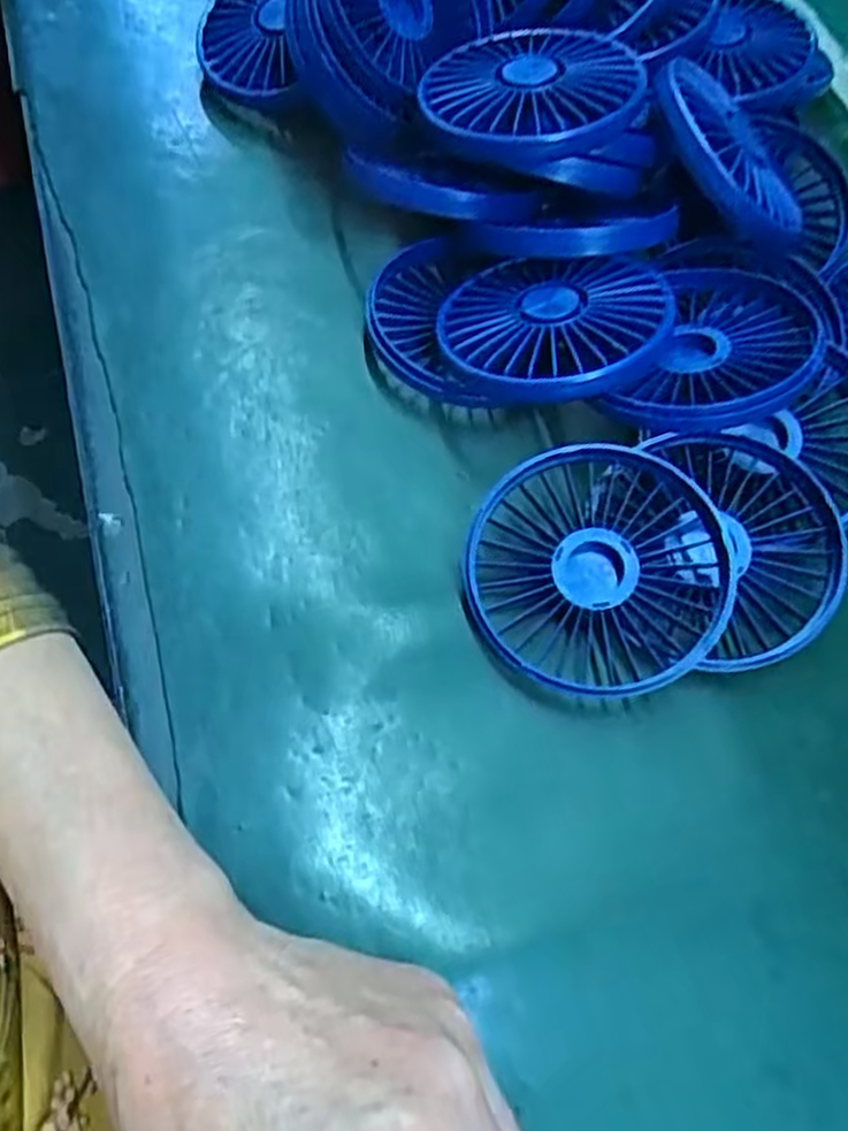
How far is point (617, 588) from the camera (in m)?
0.30
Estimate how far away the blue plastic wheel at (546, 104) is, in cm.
35.1
